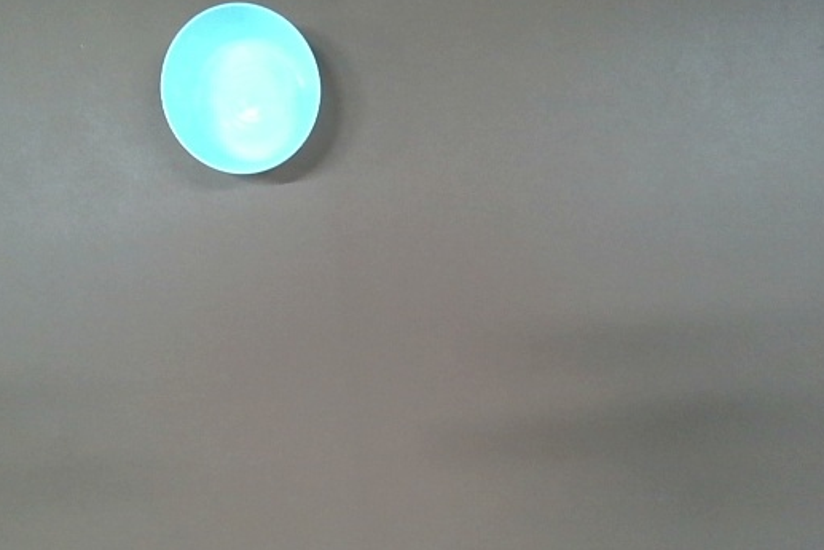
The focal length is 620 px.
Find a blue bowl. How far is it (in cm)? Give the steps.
Position in the image: (239, 88)
Edges: (181, 29), (300, 148)
Size in pixels = sqrt((300 - 181)**2 + (148 - 29)**2) = 168 px
True size ~ 12.0 cm
Depth = focal length * true size / size in pixels = 620 * 12.0 / 168 = 44.3 cm
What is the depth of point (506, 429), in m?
0.544
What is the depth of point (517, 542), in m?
0.566
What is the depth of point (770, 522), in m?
0.550
